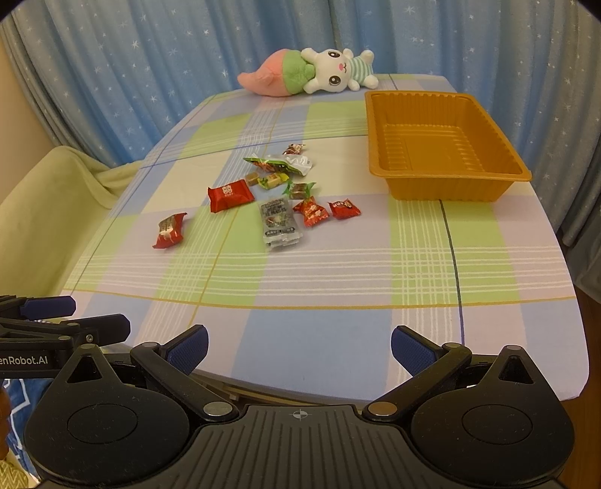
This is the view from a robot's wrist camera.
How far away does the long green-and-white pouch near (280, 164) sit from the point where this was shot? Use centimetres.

Approximately 42.2 centimetres.

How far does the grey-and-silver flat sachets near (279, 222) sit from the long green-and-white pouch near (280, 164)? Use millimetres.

About 128 millimetres.

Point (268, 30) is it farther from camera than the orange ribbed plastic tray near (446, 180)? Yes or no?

Yes.

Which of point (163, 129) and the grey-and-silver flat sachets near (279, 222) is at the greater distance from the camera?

Point (163, 129) is further away.

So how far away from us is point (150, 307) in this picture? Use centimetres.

Roughly 33.3 centimetres from the viewpoint.

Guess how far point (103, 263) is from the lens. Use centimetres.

Looks like 41.3 centimetres.

